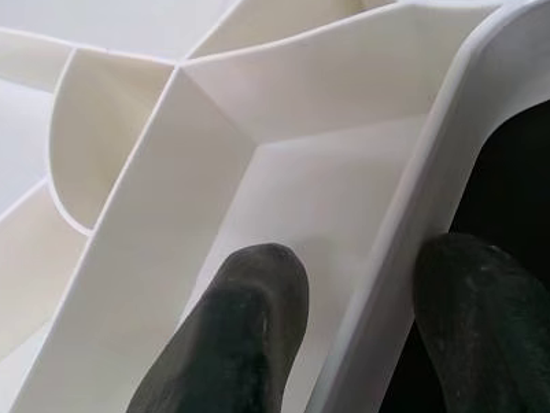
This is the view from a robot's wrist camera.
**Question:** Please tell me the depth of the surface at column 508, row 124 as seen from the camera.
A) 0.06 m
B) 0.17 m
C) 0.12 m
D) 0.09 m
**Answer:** C) 0.12 m

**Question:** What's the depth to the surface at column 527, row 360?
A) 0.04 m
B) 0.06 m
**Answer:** B) 0.06 m

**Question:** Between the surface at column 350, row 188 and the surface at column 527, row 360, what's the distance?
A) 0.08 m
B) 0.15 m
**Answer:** A) 0.08 m

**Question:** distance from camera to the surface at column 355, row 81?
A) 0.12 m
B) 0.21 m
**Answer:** A) 0.12 m

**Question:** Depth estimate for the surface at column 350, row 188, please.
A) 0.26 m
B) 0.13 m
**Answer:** B) 0.13 m

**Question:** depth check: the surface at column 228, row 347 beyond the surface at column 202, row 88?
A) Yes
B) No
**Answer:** B) No

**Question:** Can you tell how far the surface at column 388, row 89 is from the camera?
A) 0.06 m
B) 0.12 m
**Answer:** B) 0.12 m

